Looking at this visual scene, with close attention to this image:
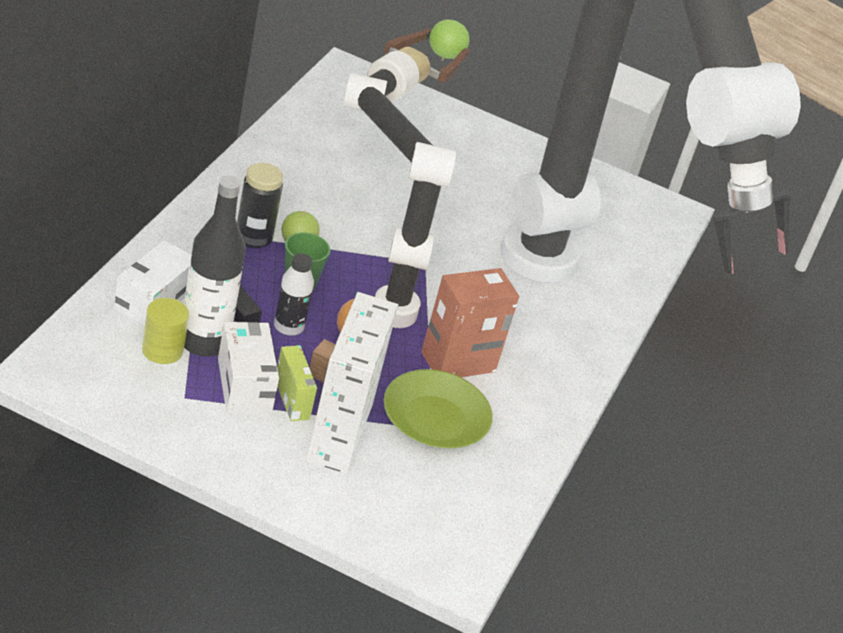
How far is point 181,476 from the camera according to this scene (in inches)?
92.95

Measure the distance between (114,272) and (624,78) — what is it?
1.726 meters

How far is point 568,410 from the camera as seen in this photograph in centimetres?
262.6

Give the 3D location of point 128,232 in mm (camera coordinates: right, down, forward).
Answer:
(-545, -156, 3173)

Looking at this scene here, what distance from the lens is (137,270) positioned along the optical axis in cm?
256.3

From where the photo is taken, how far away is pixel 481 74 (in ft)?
14.982

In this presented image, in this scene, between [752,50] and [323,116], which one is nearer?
[752,50]

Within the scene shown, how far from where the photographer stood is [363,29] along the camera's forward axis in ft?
15.149

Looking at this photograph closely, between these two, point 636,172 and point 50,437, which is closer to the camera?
point 50,437

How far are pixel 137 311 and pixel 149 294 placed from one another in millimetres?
47

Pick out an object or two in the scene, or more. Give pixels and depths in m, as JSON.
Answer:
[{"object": "box", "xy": [295, 383], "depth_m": 2.448}, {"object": "plate", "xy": [438, 409], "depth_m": 2.561}]

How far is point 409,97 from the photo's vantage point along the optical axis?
318.7cm

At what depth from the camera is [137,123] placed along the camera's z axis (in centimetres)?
299.4

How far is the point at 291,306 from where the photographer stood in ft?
8.485

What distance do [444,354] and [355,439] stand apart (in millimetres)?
262

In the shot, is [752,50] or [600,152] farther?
[600,152]

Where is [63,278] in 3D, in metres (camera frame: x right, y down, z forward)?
(-0.626, -0.067, 2.982)

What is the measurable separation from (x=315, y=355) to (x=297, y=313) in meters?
0.092
